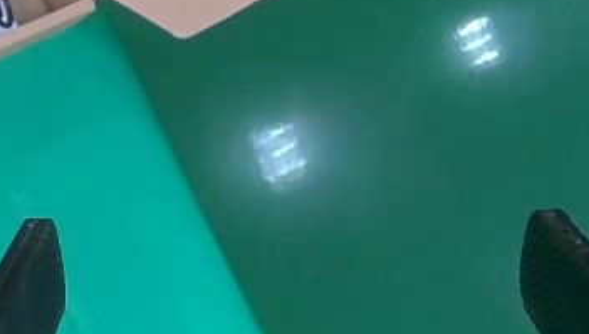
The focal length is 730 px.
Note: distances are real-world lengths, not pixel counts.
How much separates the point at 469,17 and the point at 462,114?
9.0 centimetres

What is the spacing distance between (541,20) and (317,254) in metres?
0.34

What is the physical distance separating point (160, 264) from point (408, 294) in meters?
0.21

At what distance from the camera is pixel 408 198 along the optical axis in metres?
0.57

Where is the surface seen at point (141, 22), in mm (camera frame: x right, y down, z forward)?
(-97, -91, 461)

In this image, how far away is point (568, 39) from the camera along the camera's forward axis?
724mm

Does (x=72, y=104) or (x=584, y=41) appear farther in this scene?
(x=584, y=41)

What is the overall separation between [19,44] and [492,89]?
42.0 cm

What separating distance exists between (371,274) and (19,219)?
26.3cm

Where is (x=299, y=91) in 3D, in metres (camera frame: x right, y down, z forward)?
(0.002, -0.053, 0.527)

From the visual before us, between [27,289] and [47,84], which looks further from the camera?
[47,84]

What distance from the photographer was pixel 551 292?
14.1cm

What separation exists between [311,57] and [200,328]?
209mm

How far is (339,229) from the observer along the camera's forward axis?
0.53 meters

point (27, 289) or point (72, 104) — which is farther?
point (72, 104)

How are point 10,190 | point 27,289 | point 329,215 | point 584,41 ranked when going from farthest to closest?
point 584,41, point 329,215, point 10,190, point 27,289

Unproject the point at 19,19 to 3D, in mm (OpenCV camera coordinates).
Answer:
(-158, -85, 412)

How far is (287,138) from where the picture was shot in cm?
51.7

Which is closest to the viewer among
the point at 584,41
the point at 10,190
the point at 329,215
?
the point at 10,190

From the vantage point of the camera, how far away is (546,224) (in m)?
0.14

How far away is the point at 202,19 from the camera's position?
0.42 meters

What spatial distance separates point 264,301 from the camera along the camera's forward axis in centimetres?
48.9

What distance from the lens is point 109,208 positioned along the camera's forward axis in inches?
17.00
